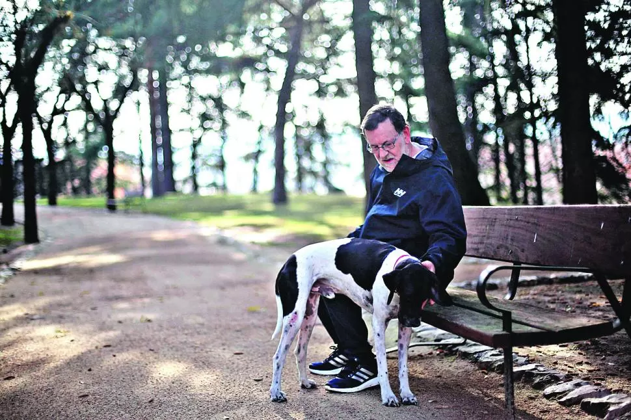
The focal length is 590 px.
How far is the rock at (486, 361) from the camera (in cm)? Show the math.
Endpoints: (474, 360), (503, 360)
Actual size ≈ 22.6 cm
Size in pixels = 503 - 474 = 29 px
Distance from the camera = focal length × actual size / size in pixels = 590 × 22.6 / 29 = 459.8 cm
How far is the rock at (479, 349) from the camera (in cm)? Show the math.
Endpoints: (457, 351), (496, 350)
Actual size ≈ 31.5 cm
Size in pixels = √((496 - 457)² + (351 - 350)²) = 39 px
Distance from the camera = focal length × actual size / size in pixels = 590 × 31.5 / 39 = 476.5 cm
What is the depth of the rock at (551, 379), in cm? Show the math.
Endpoints: (532, 382), (566, 378)
Actual size ≈ 23.0 cm
Size in pixels = √((566 - 532)² + (382 - 378)²) = 34 px
Distance from the camera = focal length × actual size / size in pixels = 590 × 23.0 / 34 = 399.1 cm
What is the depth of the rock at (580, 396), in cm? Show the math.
Endpoints: (558, 402), (607, 389)
Actual size ≈ 31.6 cm
Size in pixels = √((607 - 558)² + (402 - 389)²) = 51 px
Distance from the camera = focal length × actual size / size in pixels = 590 × 31.6 / 51 = 365.6 cm
